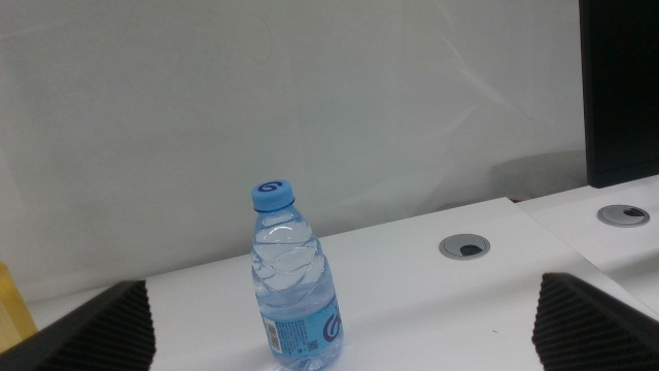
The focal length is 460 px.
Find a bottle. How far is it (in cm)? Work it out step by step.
Pixel: (291, 274)
Endpoints: (254, 284), (328, 268)
Apparent span = √((328 - 254)² + (284 - 268)²) = 76 px
Real span ≈ 6.3 cm
Distance from the camera = focal length · real span / apparent span = 460 · 6.3 / 76 = 38.1 cm
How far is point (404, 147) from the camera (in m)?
0.651
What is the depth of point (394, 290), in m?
0.501
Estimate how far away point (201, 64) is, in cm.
54.8
